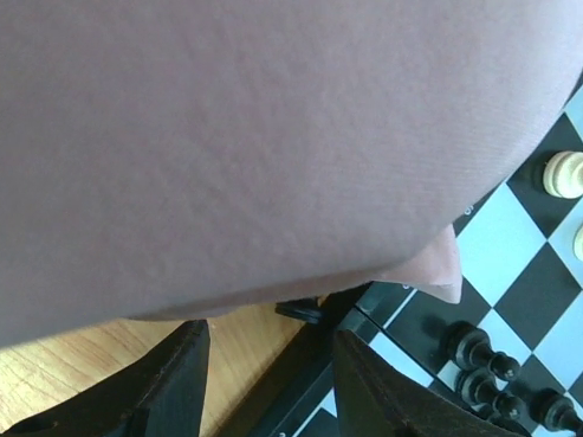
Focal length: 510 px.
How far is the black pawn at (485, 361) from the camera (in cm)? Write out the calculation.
Physical size ≈ 2.4 cm
Edge pixels: (451, 331), (507, 380)
Size in pixels = √((507 − 451)² + (380 − 331)²) = 74 px
Depth = focal length × physical size / size in pixels = 510 × 2.4 / 74 = 16.5 cm
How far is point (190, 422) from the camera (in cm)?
12.2
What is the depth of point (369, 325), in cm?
16.7
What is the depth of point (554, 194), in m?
0.18
